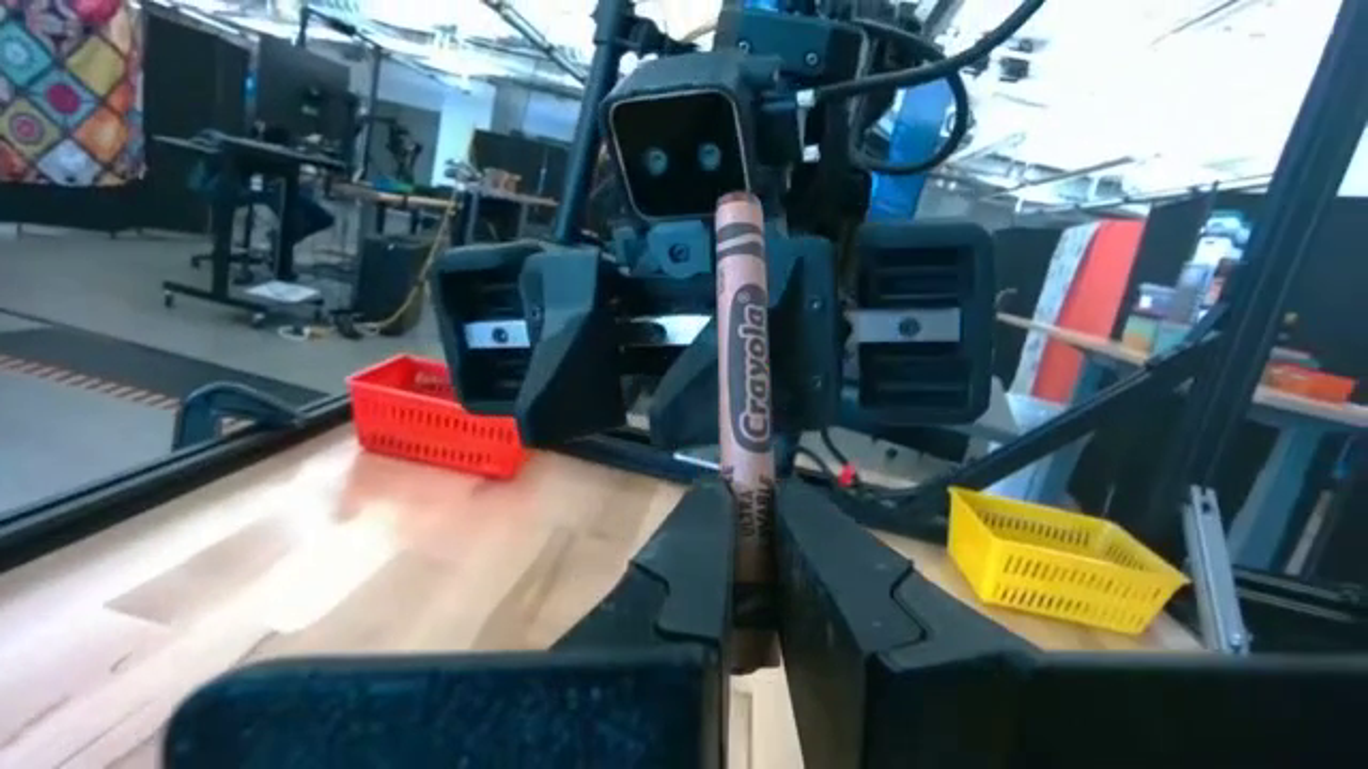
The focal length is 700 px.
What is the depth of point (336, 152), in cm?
377.8
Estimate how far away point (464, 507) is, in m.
0.494
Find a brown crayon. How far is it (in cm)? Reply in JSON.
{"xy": [742, 287], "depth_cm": 10.9}
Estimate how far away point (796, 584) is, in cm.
8.0
